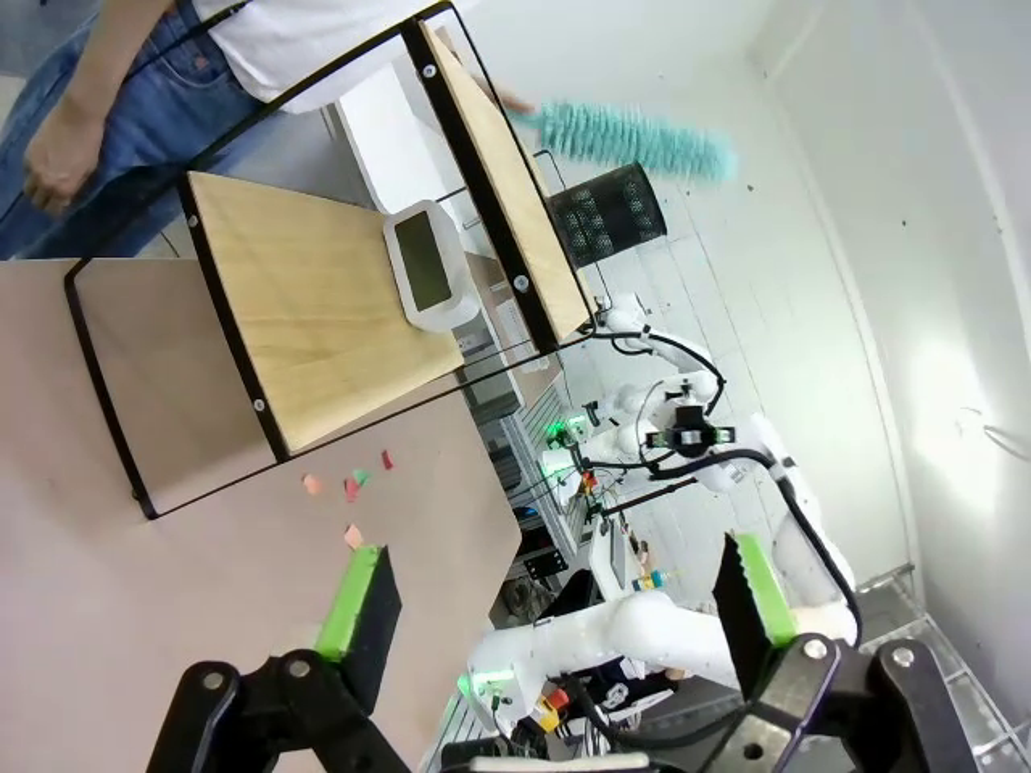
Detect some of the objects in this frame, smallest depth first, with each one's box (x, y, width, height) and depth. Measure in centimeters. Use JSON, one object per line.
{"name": "white digital clock", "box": [383, 201, 97, 131], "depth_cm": 58.6}
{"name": "small orange paper scrap", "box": [301, 473, 21, 23], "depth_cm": 60.1}

